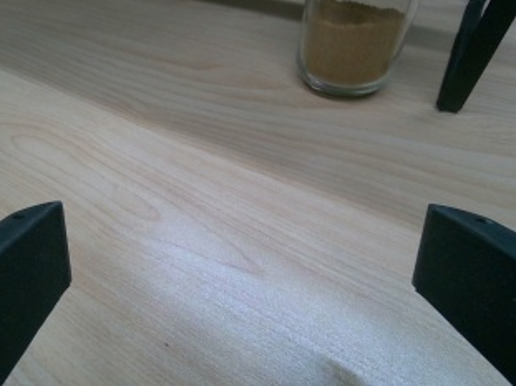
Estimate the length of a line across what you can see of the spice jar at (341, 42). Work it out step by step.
True size ~ 8.0 cm
Edge pixels: (301, 42), (402, 42)
Apparent size = 402 - 301 = 101 px
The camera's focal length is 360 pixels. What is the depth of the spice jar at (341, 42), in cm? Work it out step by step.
Depth = focal length * true size / apparent size = 360 * 8.0 / 101 = 28.5 cm
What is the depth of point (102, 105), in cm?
31.1
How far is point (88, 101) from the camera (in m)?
0.315
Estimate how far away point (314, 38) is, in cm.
30.0
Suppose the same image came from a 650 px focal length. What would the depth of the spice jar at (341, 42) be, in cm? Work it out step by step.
Depth = focal length * true size / apparent size = 650 * 8.0 / 101 = 51.5 cm
